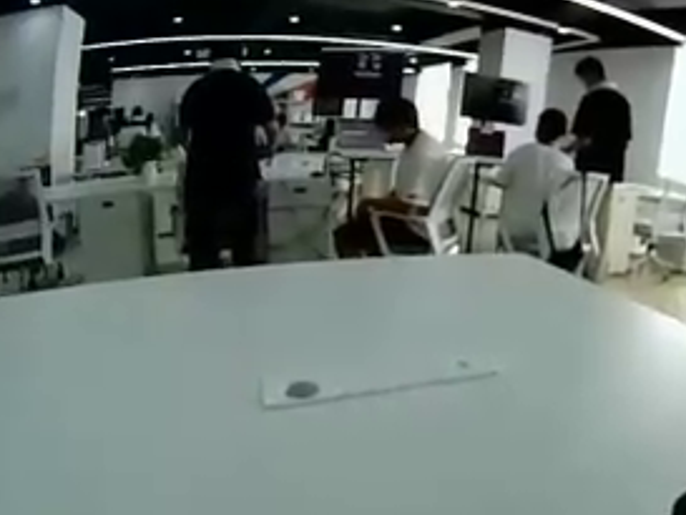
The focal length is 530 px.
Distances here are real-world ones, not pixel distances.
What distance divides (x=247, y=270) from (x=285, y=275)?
3.79 inches

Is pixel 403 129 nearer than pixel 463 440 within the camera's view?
No

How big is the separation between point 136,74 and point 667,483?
672.9cm

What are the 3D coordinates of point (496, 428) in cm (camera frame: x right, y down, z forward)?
(15.6, 17.8, 51.5)

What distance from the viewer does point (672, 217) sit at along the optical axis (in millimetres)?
4034

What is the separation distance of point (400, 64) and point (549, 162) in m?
1.29

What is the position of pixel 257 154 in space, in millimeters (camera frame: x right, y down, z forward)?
(-502, -579, 2965)

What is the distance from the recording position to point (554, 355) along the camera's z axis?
68.8 centimetres

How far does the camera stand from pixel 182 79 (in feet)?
19.74

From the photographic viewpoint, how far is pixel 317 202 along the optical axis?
11.624 ft

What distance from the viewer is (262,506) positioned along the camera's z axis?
1.346ft

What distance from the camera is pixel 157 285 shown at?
1045 mm

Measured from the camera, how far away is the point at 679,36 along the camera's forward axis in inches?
177.64

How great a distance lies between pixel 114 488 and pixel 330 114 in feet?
11.33

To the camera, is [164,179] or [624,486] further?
[164,179]

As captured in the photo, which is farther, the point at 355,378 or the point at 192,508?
the point at 355,378

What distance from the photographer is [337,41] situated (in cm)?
620.6

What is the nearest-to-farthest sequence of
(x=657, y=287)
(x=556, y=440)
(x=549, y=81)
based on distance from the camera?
1. (x=556, y=440)
2. (x=657, y=287)
3. (x=549, y=81)

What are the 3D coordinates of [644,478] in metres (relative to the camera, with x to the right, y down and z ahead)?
(0.274, 0.206, 0.405)

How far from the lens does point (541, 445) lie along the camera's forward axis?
18.80 inches

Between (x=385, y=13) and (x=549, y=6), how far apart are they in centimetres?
203.6

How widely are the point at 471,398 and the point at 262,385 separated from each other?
249mm

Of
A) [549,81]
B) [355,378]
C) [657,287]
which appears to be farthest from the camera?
[549,81]
